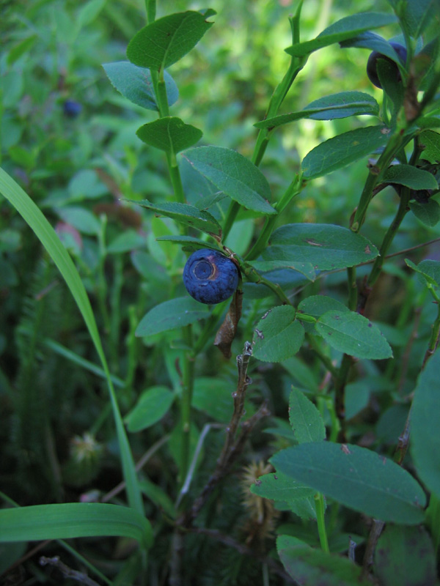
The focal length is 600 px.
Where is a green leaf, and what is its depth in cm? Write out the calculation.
Location: (356, 480)
Endpoints: (278, 452), (423, 506)
Apparent size = sqrt((423 - 278)**2 + (506 - 452)**2) = 155 px
Actual size ~ 2.0 cm
Distance = focal length * actual size / apparent size = 600 * 2.0 / 155 = 7.7 cm
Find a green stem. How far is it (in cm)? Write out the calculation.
Location: (271, 112)
Endpoints: (223, 239), (302, 0)
Apparent size = sqrt((302 - 223)**2 + (239 - 0)**2) = 252 px
Actual size ~ 3.7 cm
Distance = focal length * actual size / apparent size = 600 * 3.7 / 252 = 8.8 cm
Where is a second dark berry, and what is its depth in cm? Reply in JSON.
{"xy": [379, 56], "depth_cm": 8.5}
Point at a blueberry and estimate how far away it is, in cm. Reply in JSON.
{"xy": [210, 276], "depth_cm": 8.5}
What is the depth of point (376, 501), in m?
0.07
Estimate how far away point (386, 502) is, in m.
0.08
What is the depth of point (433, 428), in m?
0.07
